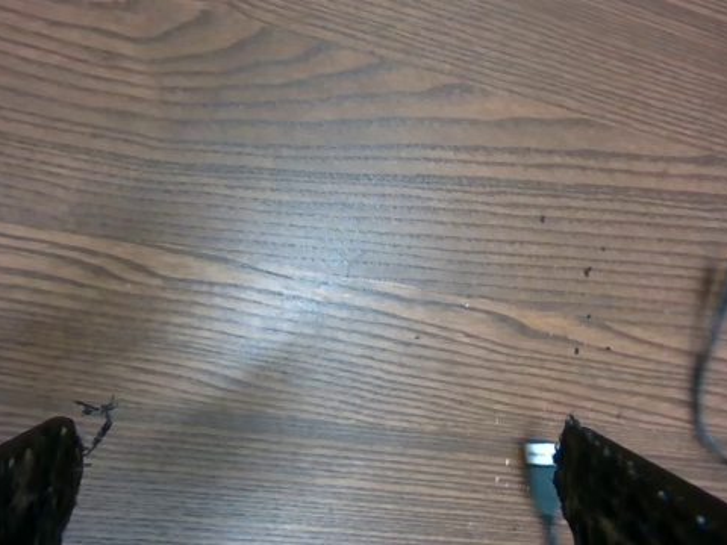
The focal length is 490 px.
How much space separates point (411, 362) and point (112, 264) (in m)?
0.153

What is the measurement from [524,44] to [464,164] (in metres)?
0.086

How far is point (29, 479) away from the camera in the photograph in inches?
2.95

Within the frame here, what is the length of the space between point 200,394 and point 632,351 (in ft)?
0.813

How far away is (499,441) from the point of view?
0.270 m

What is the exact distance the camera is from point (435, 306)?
0.264 m

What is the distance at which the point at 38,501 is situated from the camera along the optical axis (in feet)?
0.255

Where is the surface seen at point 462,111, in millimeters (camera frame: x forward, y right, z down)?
(279, 55, -90)

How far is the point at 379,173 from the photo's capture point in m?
0.260

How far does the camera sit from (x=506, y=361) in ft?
0.902

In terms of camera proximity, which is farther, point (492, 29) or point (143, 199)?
point (492, 29)

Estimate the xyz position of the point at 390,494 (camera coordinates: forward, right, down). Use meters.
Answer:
(0.248, 0.013, 0.112)

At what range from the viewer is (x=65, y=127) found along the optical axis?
213 millimetres

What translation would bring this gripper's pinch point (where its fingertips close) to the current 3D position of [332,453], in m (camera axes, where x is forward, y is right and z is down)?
(0.145, -0.007, 0.055)

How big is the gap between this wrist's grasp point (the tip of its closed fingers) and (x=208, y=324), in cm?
14.6

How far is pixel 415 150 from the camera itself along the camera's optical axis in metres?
0.268

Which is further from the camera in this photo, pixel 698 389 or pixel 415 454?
pixel 698 389

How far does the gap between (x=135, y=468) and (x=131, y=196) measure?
0.405 feet

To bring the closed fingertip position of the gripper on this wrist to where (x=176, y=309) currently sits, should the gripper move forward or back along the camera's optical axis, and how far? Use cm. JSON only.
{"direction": "forward", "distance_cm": 12.7}

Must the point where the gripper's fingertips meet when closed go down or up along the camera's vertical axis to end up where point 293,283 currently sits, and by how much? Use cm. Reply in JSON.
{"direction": "up", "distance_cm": 2.8}

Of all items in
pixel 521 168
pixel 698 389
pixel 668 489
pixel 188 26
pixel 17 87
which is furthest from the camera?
pixel 698 389

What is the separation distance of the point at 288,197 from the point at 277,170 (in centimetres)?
1.5

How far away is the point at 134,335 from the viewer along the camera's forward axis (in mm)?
215

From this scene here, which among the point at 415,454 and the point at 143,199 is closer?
the point at 143,199

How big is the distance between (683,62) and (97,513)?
0.425 meters

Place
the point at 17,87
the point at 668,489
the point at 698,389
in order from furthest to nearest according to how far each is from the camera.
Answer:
the point at 698,389, the point at 17,87, the point at 668,489

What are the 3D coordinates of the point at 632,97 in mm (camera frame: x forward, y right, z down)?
(319, 167, -109)
